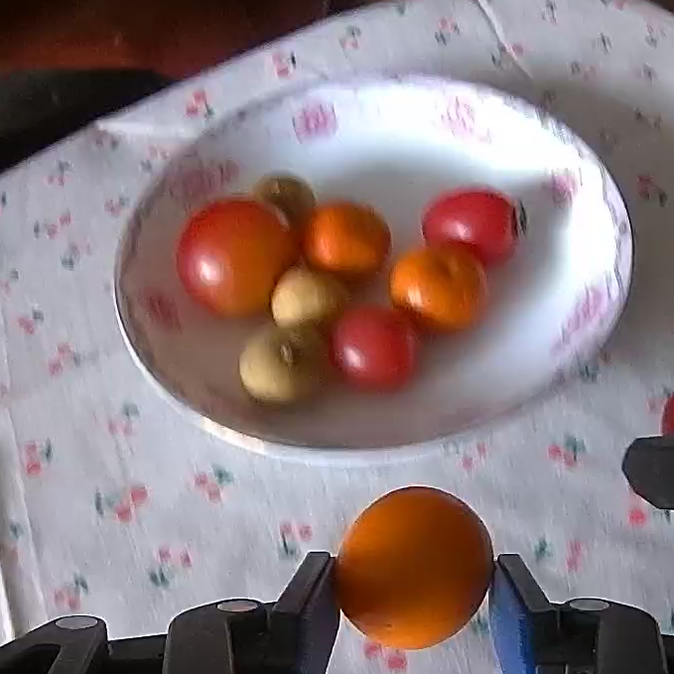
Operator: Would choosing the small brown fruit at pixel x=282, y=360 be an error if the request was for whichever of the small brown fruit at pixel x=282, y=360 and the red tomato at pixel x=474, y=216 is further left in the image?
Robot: no
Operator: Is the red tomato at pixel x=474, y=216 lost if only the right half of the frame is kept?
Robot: no
